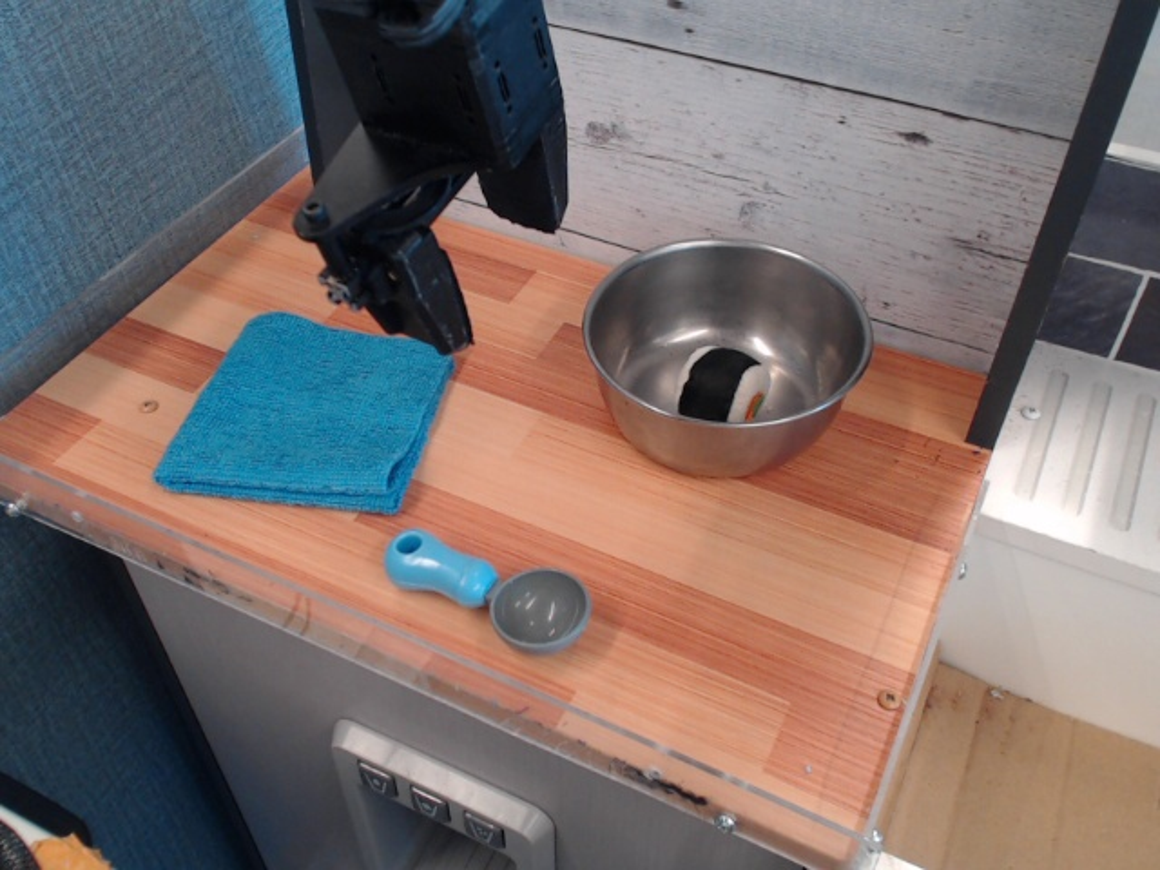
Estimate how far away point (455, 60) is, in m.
0.245
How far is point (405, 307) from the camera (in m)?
0.312
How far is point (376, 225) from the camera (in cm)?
27.5
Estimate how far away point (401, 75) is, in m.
0.258
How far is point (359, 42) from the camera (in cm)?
25.7
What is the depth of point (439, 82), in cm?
25.3
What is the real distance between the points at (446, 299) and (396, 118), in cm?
4.9
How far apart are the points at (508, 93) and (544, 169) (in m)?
0.068
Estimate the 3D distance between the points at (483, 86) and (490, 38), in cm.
1.0
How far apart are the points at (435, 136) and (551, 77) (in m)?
0.032
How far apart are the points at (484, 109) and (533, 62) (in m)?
0.019
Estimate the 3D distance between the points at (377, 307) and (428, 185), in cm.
3.9
